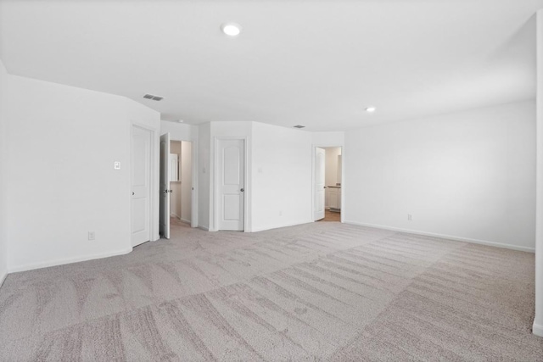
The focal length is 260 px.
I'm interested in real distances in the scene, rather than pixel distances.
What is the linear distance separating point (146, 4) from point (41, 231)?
315 cm

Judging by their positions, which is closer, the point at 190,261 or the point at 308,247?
the point at 190,261

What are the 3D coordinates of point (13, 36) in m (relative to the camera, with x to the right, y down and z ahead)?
(-2.26, -1.27, 2.28)

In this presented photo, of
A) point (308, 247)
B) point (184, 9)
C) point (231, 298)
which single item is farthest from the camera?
point (308, 247)

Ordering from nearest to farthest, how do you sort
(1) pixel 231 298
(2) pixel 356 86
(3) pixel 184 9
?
(3) pixel 184 9 < (1) pixel 231 298 < (2) pixel 356 86

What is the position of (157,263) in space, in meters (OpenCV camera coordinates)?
(-1.56, 1.12, 3.55)

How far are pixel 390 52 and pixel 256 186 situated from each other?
3790 millimetres

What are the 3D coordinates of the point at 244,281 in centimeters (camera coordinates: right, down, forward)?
(-30, 113, 295)

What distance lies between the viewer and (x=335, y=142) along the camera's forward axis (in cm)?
683

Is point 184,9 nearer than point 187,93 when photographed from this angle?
Yes

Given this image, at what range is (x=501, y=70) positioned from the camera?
301 cm

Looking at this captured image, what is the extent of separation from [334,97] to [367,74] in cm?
92

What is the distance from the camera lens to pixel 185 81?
334 centimetres

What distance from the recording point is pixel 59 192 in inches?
136

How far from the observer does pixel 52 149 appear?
3402 millimetres

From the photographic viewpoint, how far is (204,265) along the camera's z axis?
345 centimetres

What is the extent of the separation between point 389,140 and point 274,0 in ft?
16.0

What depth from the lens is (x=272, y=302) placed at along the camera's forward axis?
246 cm

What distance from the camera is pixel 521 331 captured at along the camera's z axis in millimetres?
2031

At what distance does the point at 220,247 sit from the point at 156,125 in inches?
97.6

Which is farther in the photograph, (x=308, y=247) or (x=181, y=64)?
(x=308, y=247)

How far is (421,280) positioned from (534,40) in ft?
8.40

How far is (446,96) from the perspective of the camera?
390cm
